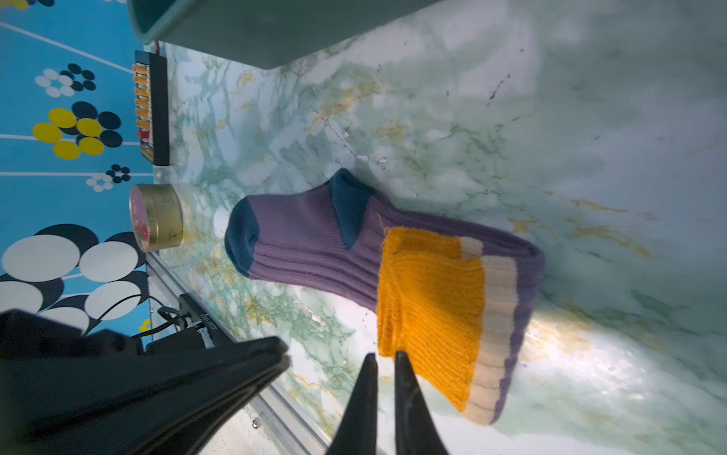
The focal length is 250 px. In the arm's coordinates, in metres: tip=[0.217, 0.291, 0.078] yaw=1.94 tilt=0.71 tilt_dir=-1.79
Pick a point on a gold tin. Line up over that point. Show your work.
Gold tin: at (155, 207)
Going straight down, the gripper lands at: (425, 323)
Gap right in the picture ≈ -0.431 m
Gap up in the picture ≈ 0.040 m
Picture right, in the arm's axes = (cos(yaw), sin(yaw)) = (cos(1.94), sin(1.94)) = (-0.361, 0.933)
Picture up, in the arm's axes = (-sin(yaw), cos(yaw)) = (-0.933, -0.361)
Move = gap right × picture right + gap up × picture up = -0.431 × (-0.361, 0.933) + 0.040 × (-0.933, -0.361) = (0.118, -0.417) m
New position = tip + move = (0.217, 0.291) + (0.118, -0.417) = (0.335, -0.126) m
Distance to move = √(0.118² + (-0.417)²) = 0.433 m
Lined up already (within 0.02 m)? 0.433 ≥ 0.02, so no
